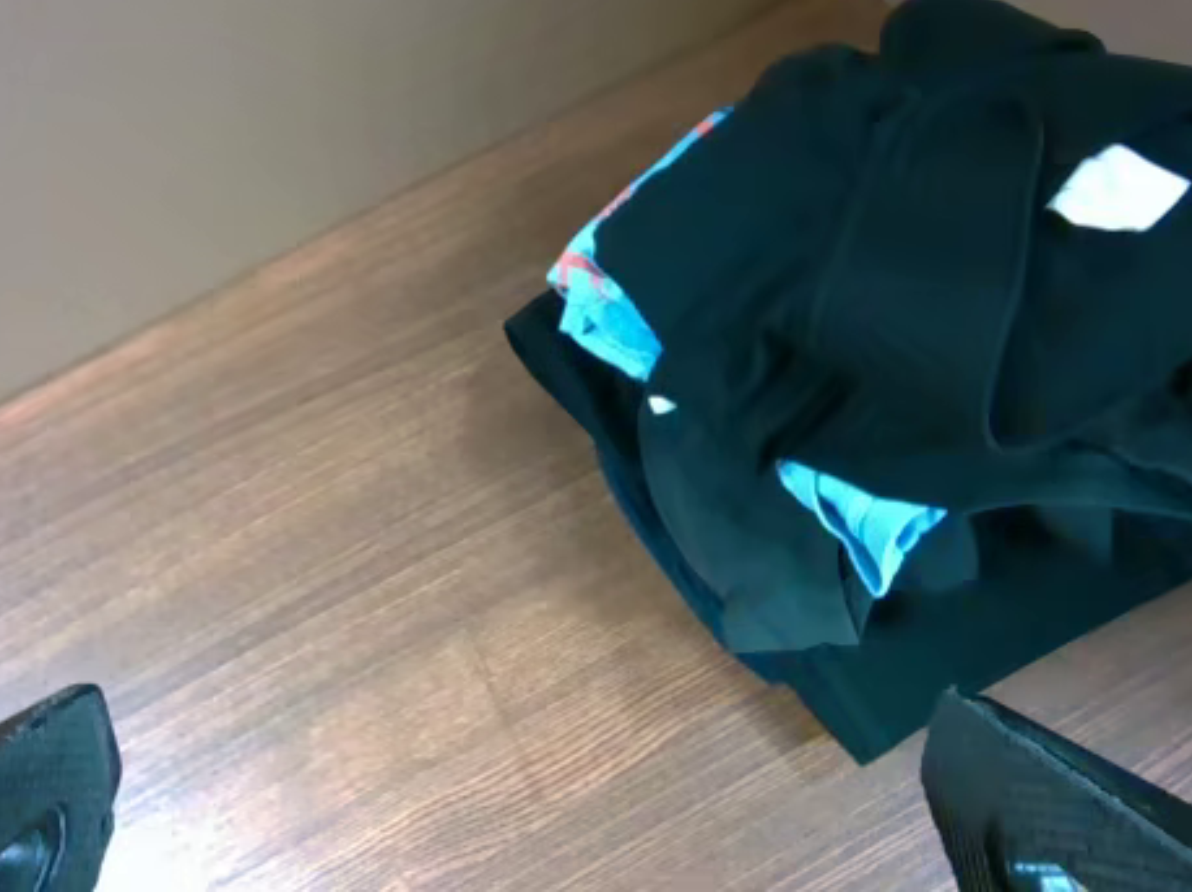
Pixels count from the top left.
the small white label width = 0.028 m
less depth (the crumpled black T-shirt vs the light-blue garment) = The crumpled black T-shirt
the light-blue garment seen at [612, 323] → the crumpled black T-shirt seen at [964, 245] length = 0.169 m
